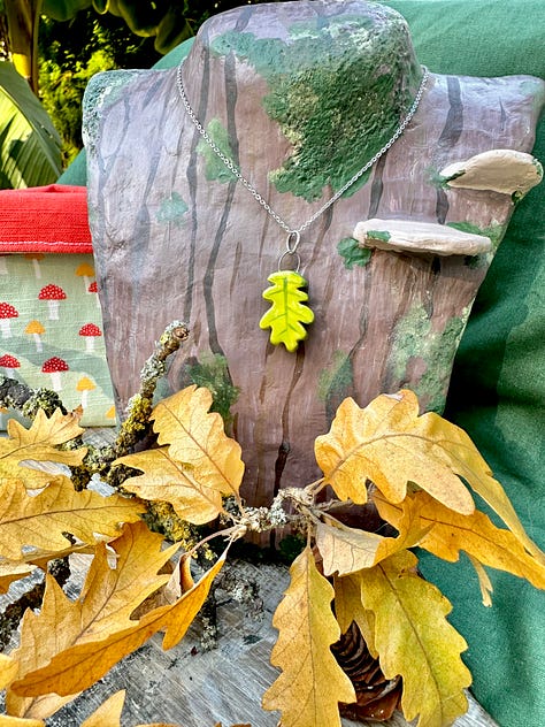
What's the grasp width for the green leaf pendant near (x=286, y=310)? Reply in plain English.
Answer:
Close to 0.019 metres.
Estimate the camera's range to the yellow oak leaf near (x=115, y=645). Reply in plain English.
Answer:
Maybe 0.279 metres.
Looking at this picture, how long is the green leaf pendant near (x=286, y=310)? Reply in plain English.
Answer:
Somewhere around 0.034 metres.
